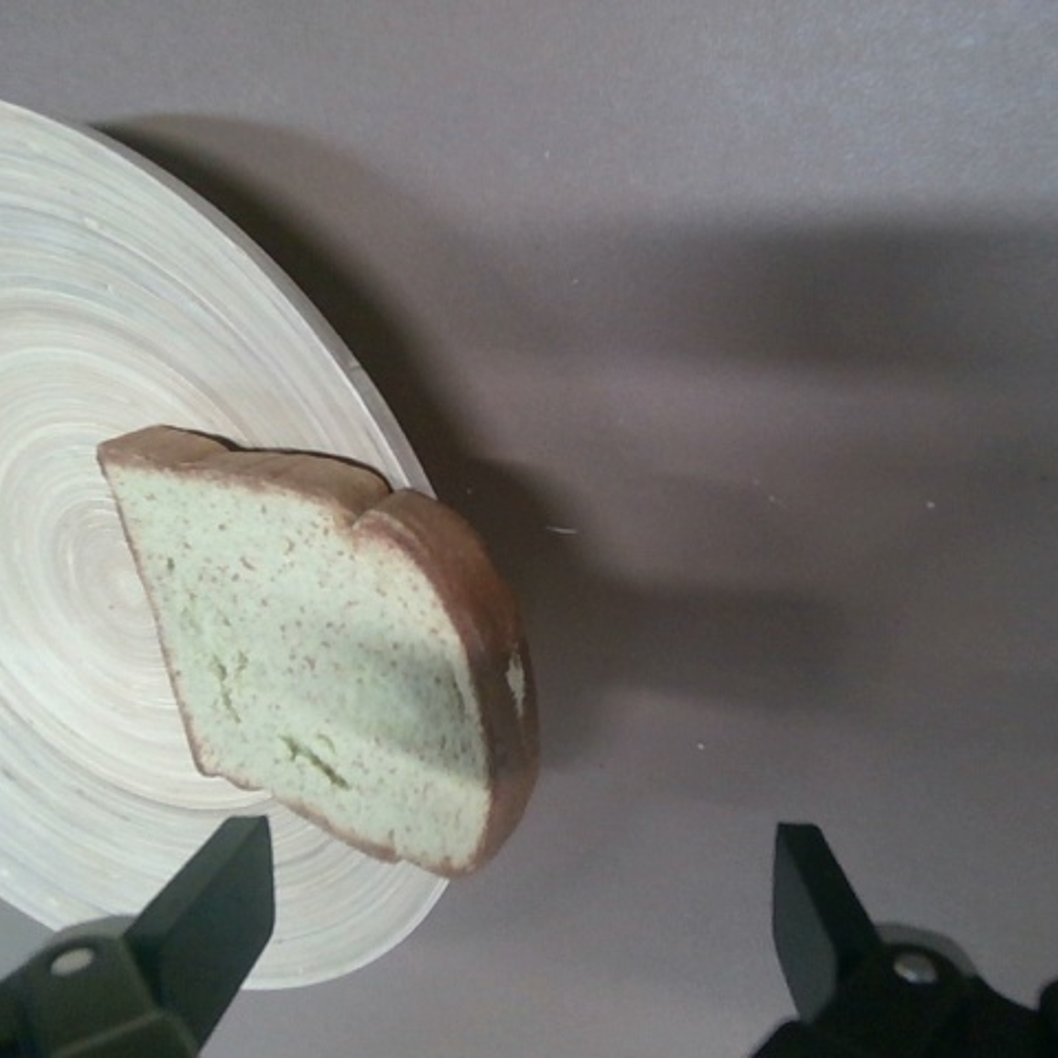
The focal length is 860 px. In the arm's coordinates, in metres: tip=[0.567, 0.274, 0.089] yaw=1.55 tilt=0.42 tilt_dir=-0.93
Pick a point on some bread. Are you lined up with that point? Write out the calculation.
Bread: pixel (318, 662)
Spot straight below the gripper: (655, 624)
Gap right in the image ≈ -0.079 m
Gap up in the image ≈ 0.002 m
Image right, in the arm's axes = (cos(yaw), sin(yaw)) = (cos(1.55), sin(1.55)) = (0.021, 1.000)
Image up, in the arm's axes = (-sin(yaw), cos(yaw)) = (-1.000, 0.021)
Move = gap right × image right + gap up × image up = -0.079 × (0.021, 1.000) + 0.002 × (-1.000, 0.021) = (-0.004, -0.079) m
Target = tip + move = (0.567, 0.274) + (-0.004, -0.079) = (0.563, 0.195) m
Length of the move = √((-0.004)² + (-0.079)²) = 0.079 m
Lined up (within 0.02 m)? 0.079 ≥ 0.02, so no
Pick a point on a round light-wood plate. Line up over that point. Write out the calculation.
Round light-wood plate: pixel (9, 554)
Spot straight below the gripper: (655, 624)
Gap right in the image ≈ -0.242 m
Gap up in the image ≈ -0.003 m
Image right, in the arm's axes = (cos(yaw), sin(yaw)) = (cos(1.55), sin(1.55)) = (0.021, 1.000)
Image up, in the arm's axes = (-sin(yaw), cos(yaw)) = (-1.000, 0.021)
Move = gap right × image right + gap up × image up = -0.242 × (0.021, 1.000) + (-0.003) × (-1.000, 0.021) = (-0.002, -0.242) m
Target = tip + move = (0.567, 0.274) + (-0.002, -0.242) = (0.565, 0.032) m
Length of the move = √((-0.002)² + (-0.242)²) = 0.242 m
Lined up to begin with (within 0.02 m)? 0.242 ≥ 0.02, so no
